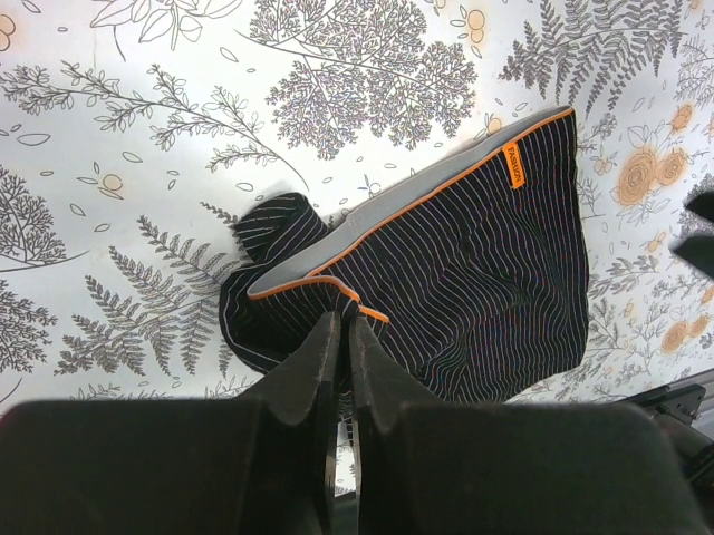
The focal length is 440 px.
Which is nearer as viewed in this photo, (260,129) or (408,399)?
(408,399)

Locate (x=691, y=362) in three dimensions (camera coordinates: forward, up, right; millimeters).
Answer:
(491, -104, 390)

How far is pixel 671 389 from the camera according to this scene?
0.50 metres

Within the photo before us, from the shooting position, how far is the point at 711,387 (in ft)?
1.76

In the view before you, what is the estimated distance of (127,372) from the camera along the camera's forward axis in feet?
0.75

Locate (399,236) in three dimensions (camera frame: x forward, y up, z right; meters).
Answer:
(0.250, 0.020, 0.029)

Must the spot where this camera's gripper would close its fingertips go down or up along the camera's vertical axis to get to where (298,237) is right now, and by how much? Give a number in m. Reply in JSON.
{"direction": "up", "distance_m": 0.035}

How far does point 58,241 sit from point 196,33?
0.11m

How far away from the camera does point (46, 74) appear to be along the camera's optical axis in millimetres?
169

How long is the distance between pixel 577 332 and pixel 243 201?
0.29 m

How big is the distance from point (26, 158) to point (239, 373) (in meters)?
0.15

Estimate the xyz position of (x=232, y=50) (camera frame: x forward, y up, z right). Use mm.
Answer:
(192, 98, -51)

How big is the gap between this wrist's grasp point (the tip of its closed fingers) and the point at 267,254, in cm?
8.8

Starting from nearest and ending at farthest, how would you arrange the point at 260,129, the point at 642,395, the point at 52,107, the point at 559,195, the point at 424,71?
the point at 52,107 → the point at 260,129 → the point at 424,71 → the point at 559,195 → the point at 642,395

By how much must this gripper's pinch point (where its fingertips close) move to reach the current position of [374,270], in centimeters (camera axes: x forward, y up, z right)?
(9.9, 1.9, 1.6)

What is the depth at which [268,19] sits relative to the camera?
0.635 feet

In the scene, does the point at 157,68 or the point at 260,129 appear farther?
the point at 260,129

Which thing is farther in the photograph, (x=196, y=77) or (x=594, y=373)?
(x=594, y=373)

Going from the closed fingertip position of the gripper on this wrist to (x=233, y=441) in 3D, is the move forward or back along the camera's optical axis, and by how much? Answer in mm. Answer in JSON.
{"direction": "back", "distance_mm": 112}

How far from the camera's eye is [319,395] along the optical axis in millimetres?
84

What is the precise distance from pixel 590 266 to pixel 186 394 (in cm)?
31.5

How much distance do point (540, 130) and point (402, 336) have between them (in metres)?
0.15

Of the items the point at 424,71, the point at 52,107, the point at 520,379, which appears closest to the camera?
the point at 52,107

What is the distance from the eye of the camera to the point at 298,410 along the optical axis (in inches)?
2.80

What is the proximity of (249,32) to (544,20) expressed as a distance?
0.568 feet

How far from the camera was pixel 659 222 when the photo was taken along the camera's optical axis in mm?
369

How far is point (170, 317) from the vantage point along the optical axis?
226mm
